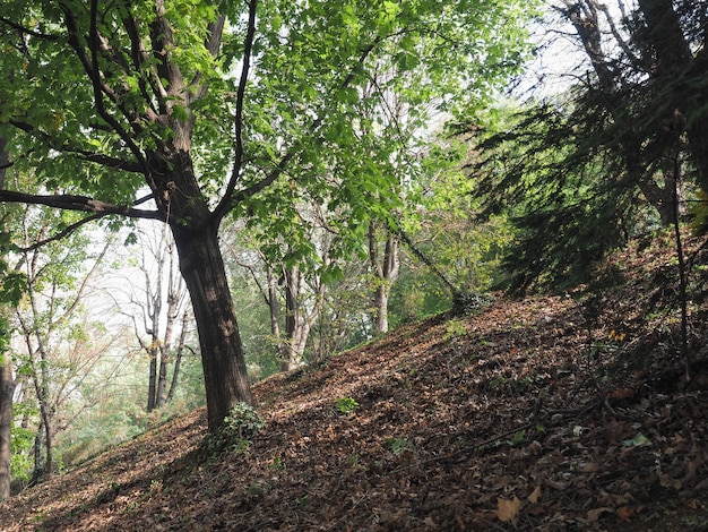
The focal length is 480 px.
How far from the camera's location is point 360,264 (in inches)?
745

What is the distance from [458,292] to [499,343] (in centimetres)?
316

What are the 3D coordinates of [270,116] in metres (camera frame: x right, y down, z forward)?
(-1.22, -2.20, 7.03)

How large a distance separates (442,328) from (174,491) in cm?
495

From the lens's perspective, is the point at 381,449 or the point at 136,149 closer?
the point at 381,449

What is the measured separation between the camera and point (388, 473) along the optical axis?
12.8 feet

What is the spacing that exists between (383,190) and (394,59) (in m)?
2.23

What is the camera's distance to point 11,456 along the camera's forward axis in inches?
587

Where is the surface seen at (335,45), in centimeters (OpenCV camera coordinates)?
(-25, -298, 649)

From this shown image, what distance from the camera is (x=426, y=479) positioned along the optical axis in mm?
3551

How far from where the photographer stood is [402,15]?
651cm

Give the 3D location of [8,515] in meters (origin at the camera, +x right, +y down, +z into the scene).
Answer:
(-6.27, 4.53, 8.70)

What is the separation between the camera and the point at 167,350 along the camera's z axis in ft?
61.9

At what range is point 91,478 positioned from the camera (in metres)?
8.63

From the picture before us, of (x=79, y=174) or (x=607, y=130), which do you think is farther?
(x=79, y=174)

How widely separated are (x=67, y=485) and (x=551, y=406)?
944 cm

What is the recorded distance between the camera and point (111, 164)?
6.25 metres

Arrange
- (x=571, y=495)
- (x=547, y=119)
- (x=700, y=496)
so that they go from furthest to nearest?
(x=547, y=119) > (x=571, y=495) > (x=700, y=496)

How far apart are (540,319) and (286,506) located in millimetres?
3974

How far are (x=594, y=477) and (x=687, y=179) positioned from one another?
5.56 feet

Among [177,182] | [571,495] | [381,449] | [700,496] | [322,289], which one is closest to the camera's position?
[700,496]

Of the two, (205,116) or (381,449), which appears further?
(205,116)

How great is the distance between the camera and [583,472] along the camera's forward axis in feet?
8.75
